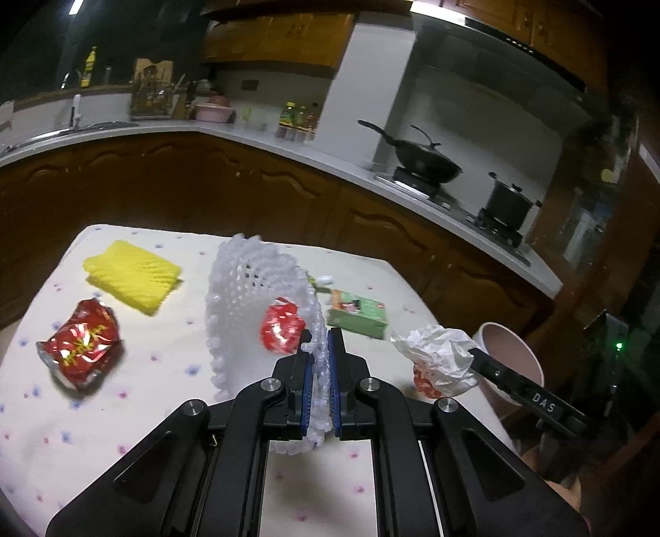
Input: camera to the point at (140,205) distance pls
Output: 1051mm
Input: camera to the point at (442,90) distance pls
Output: 988mm
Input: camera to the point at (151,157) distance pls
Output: 981mm
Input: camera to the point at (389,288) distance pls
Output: 477mm
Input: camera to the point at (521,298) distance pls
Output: 719mm
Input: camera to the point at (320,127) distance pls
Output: 1158mm
